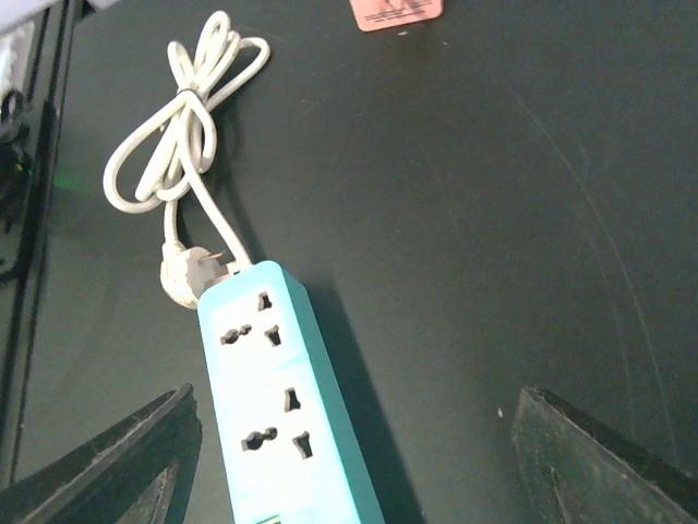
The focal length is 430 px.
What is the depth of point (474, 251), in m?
0.212
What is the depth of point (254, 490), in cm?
16.6
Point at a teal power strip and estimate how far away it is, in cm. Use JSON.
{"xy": [297, 469], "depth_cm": 16.4}
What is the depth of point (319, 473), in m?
0.161
